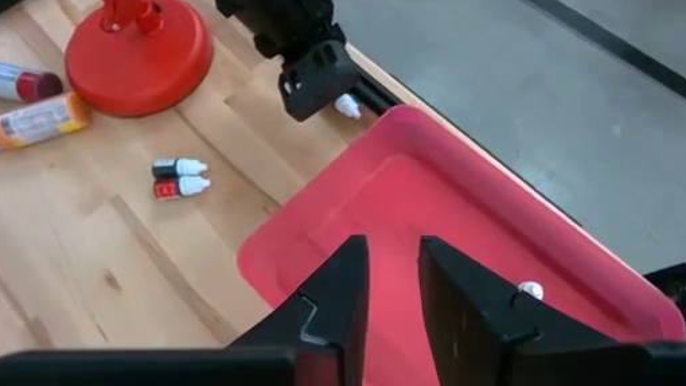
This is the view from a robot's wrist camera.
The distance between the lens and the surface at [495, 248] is 14.4 inches.
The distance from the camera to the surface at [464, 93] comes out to 57.1 inches.
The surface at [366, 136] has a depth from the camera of 13.8 inches.
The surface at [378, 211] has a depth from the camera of 15.2 inches.
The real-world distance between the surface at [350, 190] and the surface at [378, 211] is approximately 1.3 inches.
